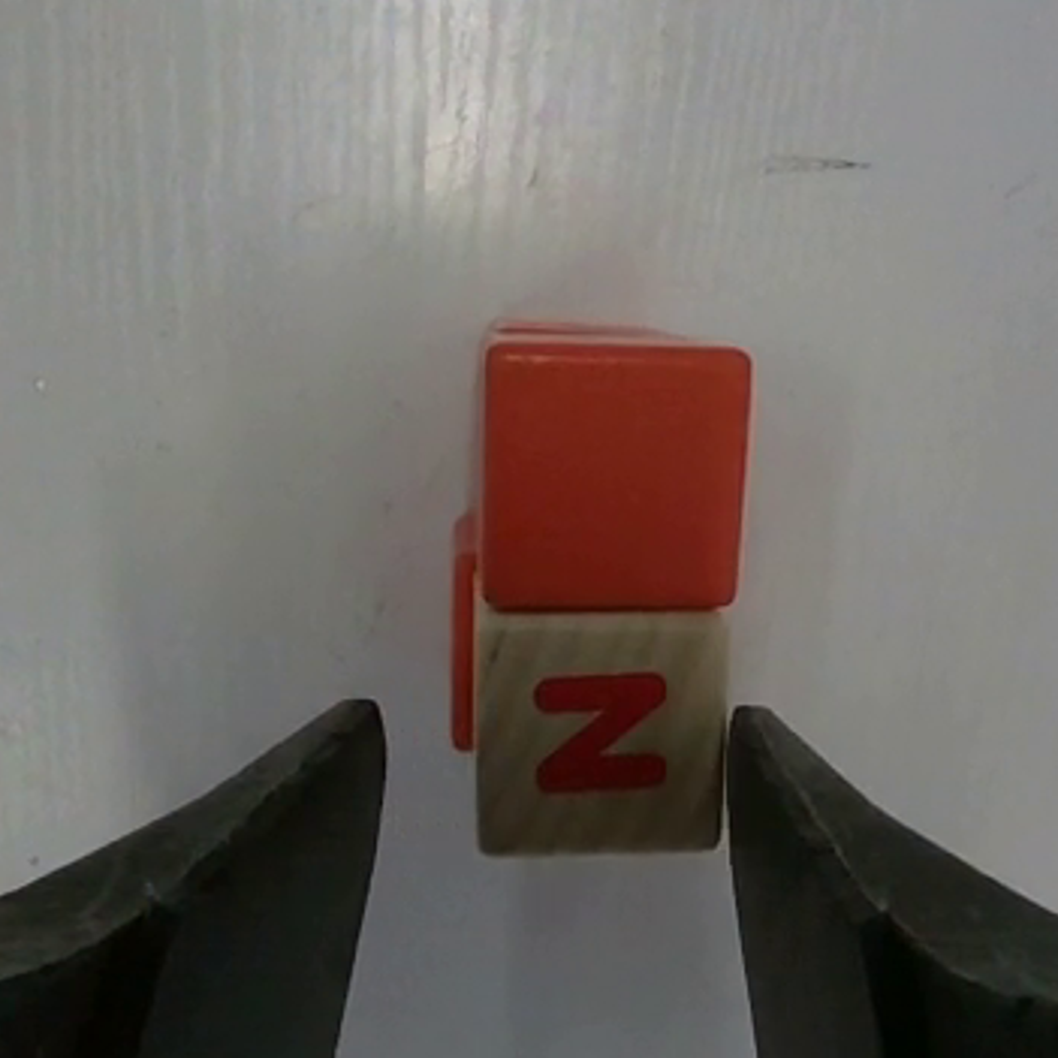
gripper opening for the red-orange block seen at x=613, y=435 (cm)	3
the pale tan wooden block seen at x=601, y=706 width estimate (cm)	3
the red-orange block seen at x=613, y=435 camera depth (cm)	13
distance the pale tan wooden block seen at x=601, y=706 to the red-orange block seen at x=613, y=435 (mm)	31
